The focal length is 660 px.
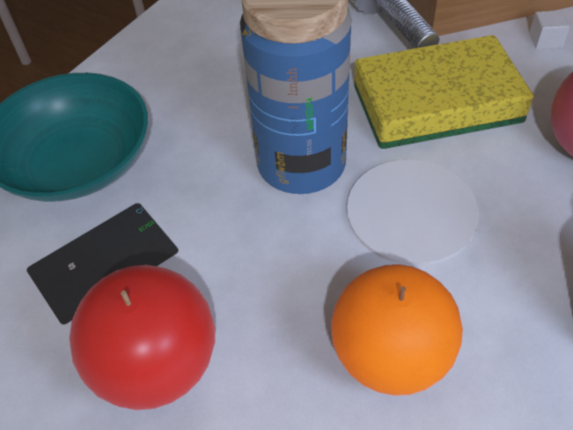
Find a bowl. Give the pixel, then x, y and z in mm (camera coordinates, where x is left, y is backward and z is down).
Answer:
(62, 137), at (168, -496, -59)

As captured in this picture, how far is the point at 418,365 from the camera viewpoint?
325 mm

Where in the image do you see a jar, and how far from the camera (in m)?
(297, 86), 0.373 m

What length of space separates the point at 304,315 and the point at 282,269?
0.037 meters

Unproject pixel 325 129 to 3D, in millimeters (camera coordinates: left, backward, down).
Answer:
(-24, -406, -52)

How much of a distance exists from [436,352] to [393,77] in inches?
9.09

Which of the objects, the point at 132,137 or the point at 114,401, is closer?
the point at 114,401

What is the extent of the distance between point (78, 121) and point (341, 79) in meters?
0.223

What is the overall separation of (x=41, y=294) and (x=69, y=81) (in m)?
0.170

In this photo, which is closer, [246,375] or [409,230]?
[246,375]

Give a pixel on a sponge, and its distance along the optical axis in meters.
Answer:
(441, 91), 0.474 meters

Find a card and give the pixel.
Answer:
(99, 258)

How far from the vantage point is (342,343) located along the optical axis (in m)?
0.339

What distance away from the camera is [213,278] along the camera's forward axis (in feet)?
1.375

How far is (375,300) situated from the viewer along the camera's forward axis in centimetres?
33.3

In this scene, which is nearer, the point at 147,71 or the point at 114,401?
the point at 114,401

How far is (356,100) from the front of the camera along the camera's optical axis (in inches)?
20.10

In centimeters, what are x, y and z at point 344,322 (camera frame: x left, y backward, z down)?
(-3.0, -33.9, 5.5)

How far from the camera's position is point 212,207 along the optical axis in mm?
454

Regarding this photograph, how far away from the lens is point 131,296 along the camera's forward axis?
331 mm

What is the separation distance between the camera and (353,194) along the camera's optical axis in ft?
1.476
